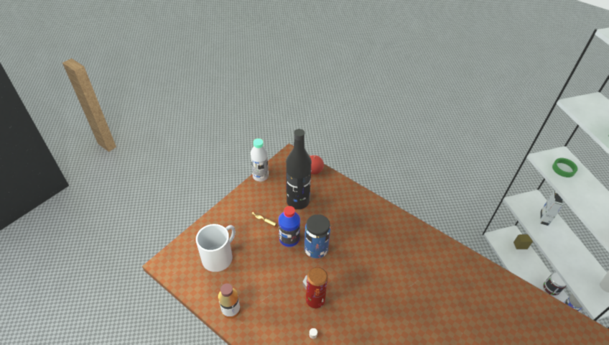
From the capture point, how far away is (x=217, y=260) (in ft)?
4.11

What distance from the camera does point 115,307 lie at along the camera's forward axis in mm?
2194

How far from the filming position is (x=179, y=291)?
125.1cm

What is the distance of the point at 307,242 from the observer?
1291mm

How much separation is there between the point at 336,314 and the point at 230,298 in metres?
0.29

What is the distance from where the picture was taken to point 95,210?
8.465 feet

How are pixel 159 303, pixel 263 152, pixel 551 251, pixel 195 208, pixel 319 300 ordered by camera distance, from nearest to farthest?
1. pixel 319 300
2. pixel 263 152
3. pixel 551 251
4. pixel 159 303
5. pixel 195 208

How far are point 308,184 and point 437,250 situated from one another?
43.7cm

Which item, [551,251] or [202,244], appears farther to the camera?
[551,251]

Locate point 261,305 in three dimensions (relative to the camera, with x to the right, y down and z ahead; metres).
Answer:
(-0.116, 0.362, 1.227)

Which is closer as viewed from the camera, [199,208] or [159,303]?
[159,303]

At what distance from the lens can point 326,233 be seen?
1.25 m

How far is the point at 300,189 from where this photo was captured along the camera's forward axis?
1.38 m

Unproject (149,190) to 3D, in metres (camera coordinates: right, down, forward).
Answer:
(-0.927, 0.105, 2.692)

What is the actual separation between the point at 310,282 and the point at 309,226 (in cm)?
17.1

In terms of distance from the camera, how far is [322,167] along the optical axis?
1.53 meters

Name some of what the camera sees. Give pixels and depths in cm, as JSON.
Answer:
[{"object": "can", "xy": [316, 287], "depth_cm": 113.6}, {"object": "mug", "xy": [213, 241], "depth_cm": 132.9}, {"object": "bottle", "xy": [259, 161], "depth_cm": 145.5}]

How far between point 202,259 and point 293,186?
338 mm
